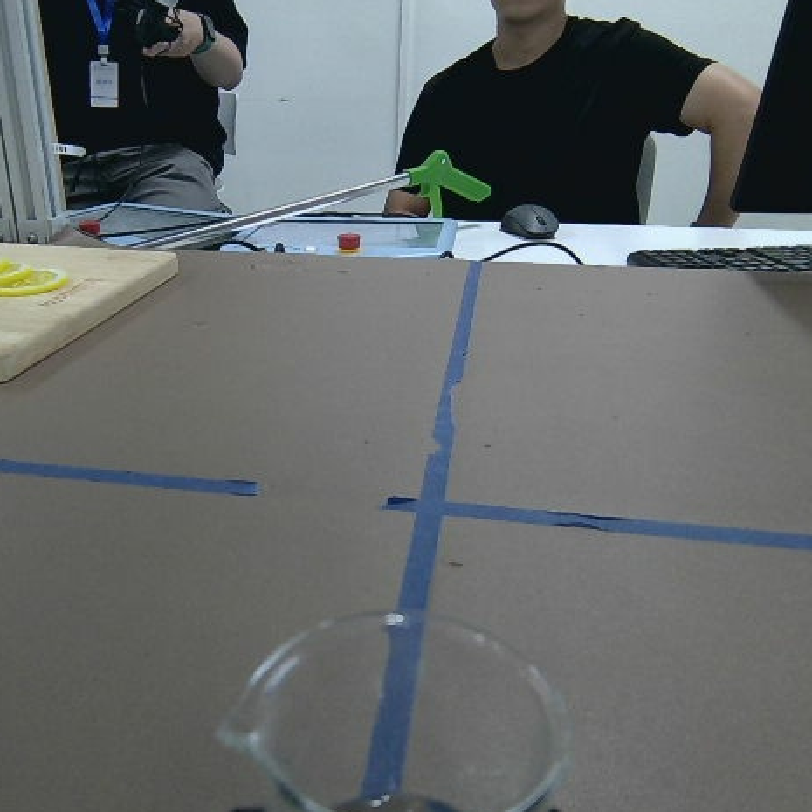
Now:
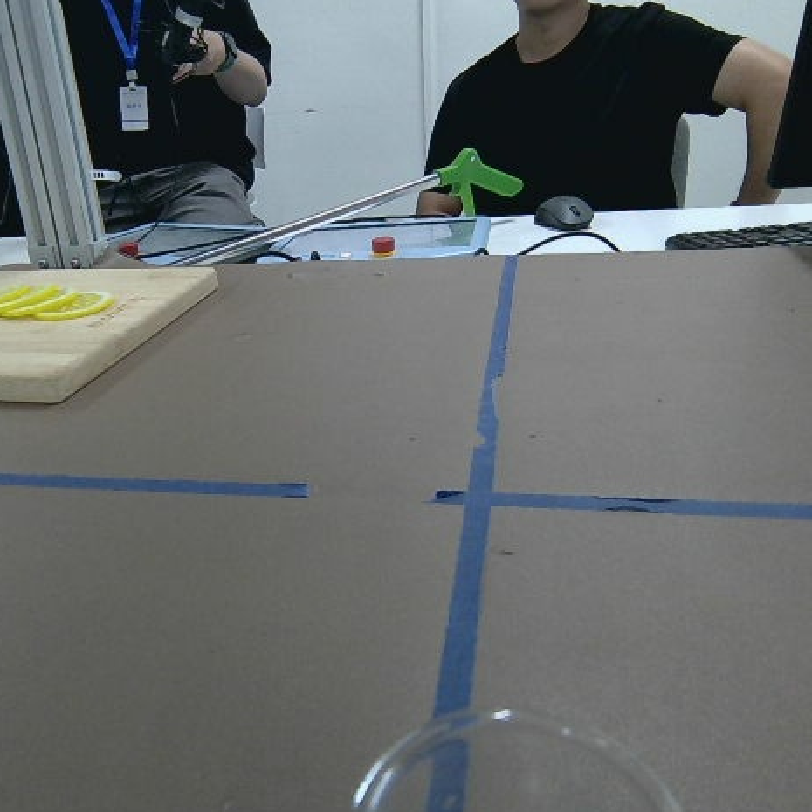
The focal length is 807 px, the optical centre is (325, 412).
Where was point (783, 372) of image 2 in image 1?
[736, 396]
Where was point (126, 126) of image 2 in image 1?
[95, 102]
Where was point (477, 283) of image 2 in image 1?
[440, 286]
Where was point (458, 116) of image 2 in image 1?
[431, 118]
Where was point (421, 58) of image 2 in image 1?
[398, 56]
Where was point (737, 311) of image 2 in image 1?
[695, 332]
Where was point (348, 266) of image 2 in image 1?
[312, 260]
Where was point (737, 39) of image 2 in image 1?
[707, 62]
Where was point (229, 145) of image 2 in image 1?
[200, 129]
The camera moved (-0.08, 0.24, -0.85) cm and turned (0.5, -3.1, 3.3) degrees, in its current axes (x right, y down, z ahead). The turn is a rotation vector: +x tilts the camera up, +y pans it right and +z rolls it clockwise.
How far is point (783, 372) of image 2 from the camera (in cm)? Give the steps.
Same point in image 1: (736, 396)
Lens distortion: small
With the camera's turn undone = (736, 396) rotated by (-0.5, 3.1, -3.3) degrees = (791, 377)
Parallax in x = 791 - 783 = 8 px, too small to triangulate
Estimated depth ~ 41.4 cm
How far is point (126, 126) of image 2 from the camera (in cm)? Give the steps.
Same point in image 1: (95, 102)
Lens distortion: small
With the camera's turn undone = (95, 102) rotated by (-0.5, 3.1, -3.3) degrees = (125, 127)
Parallax in x = 125 - 126 = -1 px, too small to triangulate
Estimated depth ~ 164.5 cm
